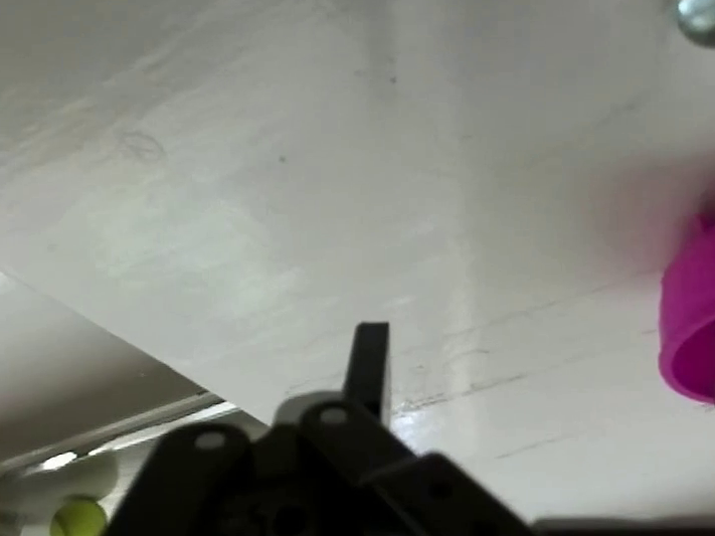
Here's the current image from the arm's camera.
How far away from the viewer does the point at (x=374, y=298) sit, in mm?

roughly 219 millimetres

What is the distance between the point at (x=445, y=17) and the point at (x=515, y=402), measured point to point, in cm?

roughly 16.8 centimetres

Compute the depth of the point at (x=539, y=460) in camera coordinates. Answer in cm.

roughly 31.0 centimetres

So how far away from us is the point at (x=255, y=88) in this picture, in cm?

roughly 15.8 centimetres

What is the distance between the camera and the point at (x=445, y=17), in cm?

roughly 14.1 centimetres

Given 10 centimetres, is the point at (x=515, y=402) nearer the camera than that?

no

